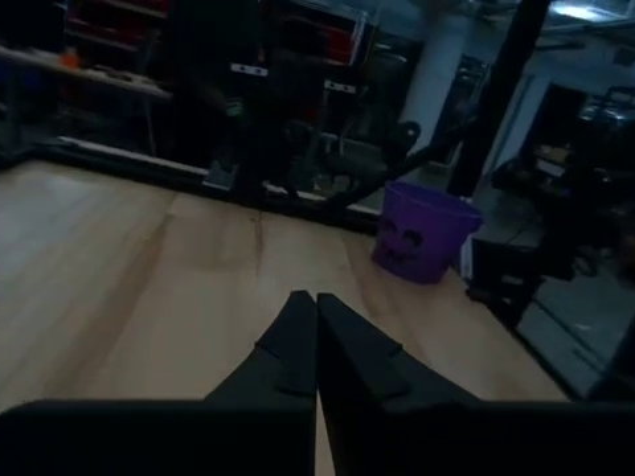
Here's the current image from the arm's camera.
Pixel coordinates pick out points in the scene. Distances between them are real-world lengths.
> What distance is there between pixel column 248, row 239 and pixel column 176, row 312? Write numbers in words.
twenty-two centimetres
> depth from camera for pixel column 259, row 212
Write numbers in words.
seventy-three centimetres
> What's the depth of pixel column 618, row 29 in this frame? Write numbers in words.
four hundred ninety-six centimetres
